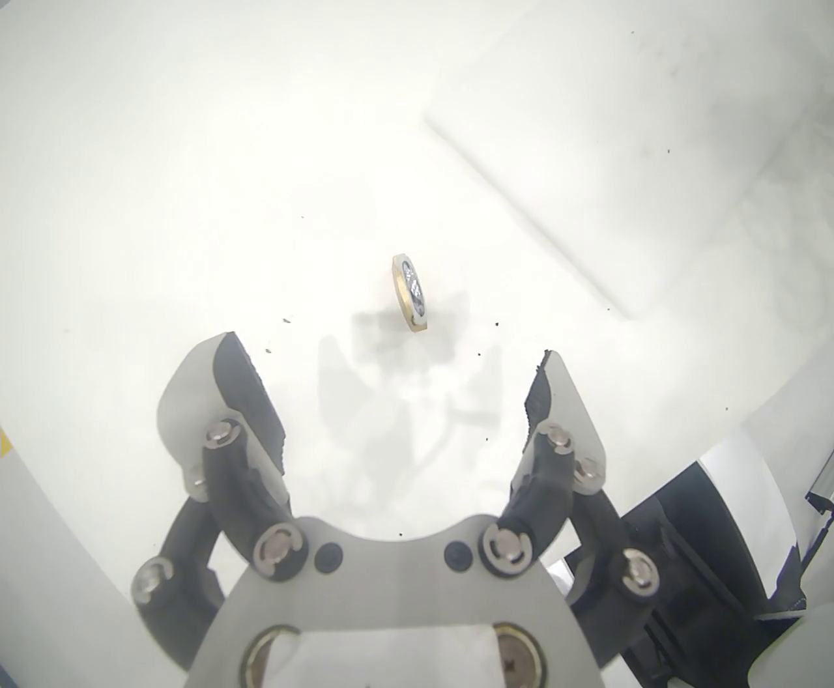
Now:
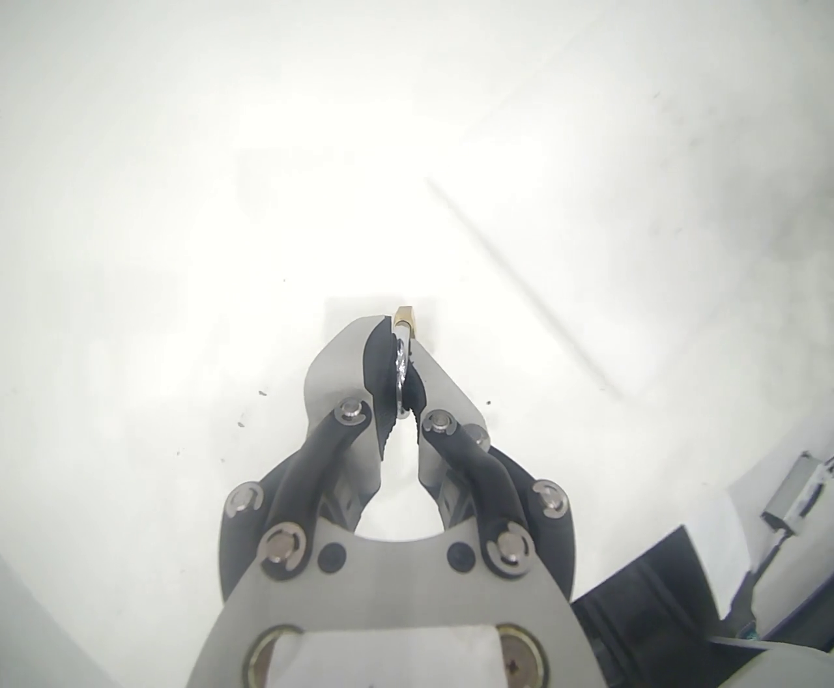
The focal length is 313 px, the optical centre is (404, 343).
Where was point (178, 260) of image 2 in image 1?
[210, 206]
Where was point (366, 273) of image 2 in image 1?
[374, 207]
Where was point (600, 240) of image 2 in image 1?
[592, 165]
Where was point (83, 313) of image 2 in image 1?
[128, 258]
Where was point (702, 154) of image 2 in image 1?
[684, 83]
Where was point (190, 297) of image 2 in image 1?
[220, 238]
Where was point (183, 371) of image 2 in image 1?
[215, 304]
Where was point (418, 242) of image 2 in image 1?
[420, 176]
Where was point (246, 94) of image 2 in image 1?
[263, 62]
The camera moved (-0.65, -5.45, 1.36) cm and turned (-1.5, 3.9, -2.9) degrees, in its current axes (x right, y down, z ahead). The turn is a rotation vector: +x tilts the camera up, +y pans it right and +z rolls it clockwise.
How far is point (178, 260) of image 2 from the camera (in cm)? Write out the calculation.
Same point in image 1: (210, 206)
Lens distortion: small
With the camera's turn undone = (210, 206) rotated by (1.5, -3.9, 2.9) degrees = (184, 179)
Shift in y = 179 − 260 = -81 px
Pixels from centre = 179 − 343 = -164 px
Depth = (focal length × move down − pixels from centre × move ahead) / shift = (313 × (-5.45) − (-164) × 1.36) / (-81) = (-1705.85 − (-223.04)) / (-81) = -1482.81 / (-81) = 18.3 cm
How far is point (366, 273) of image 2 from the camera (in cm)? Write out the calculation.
Same point in image 1: (374, 207)
Lens distortion: small
With the camera's turn undone = (374, 207) rotated by (1.5, -3.9, 2.9) degrees = (359, 194)
Shift in y = 194 − 273 = -79 px
Pixels from centre = 194 − 343 = -149 px
Depth = (focal length × move down − pixels from centre × move ahead) / shift = (313 × (-5.45) − (-149) × 1.36) / (-79) = (-1705.85 − (-202.64)) / (-79) = -1503.21 / (-79) = 19.0 cm
